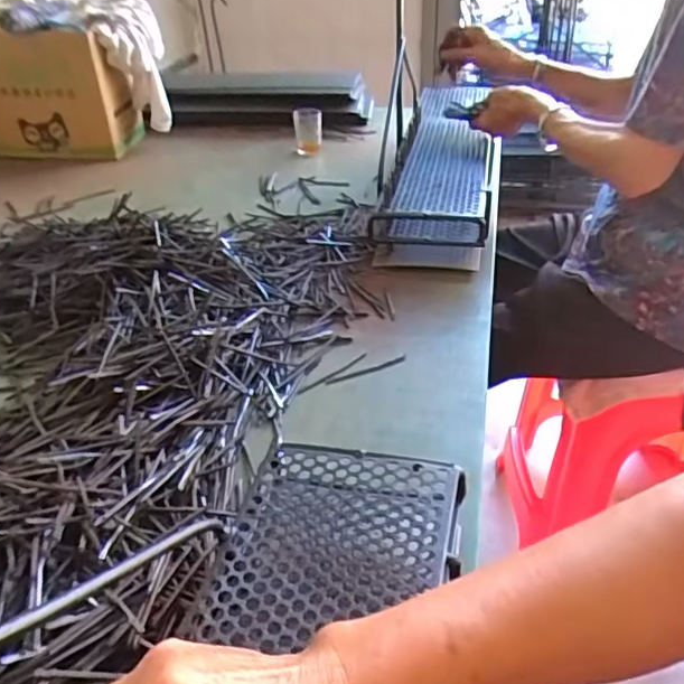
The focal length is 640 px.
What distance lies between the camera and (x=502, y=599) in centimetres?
29.5

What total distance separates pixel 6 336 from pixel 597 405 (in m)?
0.78

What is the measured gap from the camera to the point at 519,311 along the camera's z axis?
880 millimetres

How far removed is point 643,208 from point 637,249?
5.1 centimetres

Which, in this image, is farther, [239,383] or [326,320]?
[326,320]

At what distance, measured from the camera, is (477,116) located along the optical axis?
1026 mm

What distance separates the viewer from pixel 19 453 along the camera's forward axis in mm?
558

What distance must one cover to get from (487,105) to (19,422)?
2.601 ft

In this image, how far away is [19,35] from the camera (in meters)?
1.24

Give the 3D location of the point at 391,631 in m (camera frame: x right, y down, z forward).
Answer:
(0.022, 0.129, 0.286)

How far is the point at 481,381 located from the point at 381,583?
0.34 metres

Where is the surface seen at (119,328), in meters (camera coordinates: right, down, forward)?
(-0.236, -0.014, 0.683)

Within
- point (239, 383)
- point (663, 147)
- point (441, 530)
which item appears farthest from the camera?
point (663, 147)

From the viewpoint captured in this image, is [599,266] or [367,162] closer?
[599,266]

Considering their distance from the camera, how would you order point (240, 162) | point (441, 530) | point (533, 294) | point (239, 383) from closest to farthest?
point (441, 530) < point (239, 383) < point (533, 294) < point (240, 162)

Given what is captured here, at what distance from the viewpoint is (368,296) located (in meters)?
0.83

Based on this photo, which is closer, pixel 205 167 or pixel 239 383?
pixel 239 383

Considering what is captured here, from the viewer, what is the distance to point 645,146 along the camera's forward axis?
0.76 m

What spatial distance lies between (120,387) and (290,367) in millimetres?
186

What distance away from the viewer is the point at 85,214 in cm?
114.4

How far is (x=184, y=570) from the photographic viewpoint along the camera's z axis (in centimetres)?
48.0

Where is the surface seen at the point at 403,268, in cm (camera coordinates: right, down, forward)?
(8.5, -10.2, 88.5)

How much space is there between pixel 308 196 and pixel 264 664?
957 millimetres
